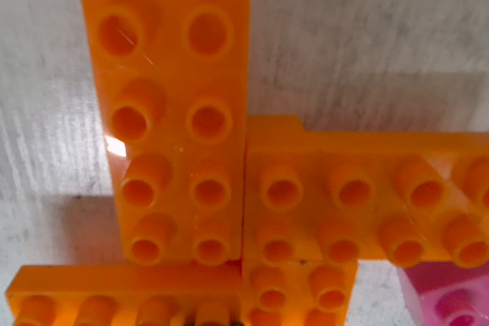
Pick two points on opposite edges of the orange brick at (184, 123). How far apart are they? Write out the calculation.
Real span ≈ 3.1 cm
Edge pixels: (103, 123), (245, 123)
Span in the image = 245 - 103 = 142 px
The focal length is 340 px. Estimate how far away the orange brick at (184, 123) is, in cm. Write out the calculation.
Distance from the camera = focal length × real span / span in the image = 340 × 3.1 / 142 = 7.4 cm
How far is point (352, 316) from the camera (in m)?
0.132
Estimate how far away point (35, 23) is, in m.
0.085
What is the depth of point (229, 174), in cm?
8.1
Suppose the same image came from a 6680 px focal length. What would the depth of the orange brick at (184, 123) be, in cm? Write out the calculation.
Distance from the camera = focal length × real span / span in the image = 6680 × 3.1 / 142 = 145.8 cm
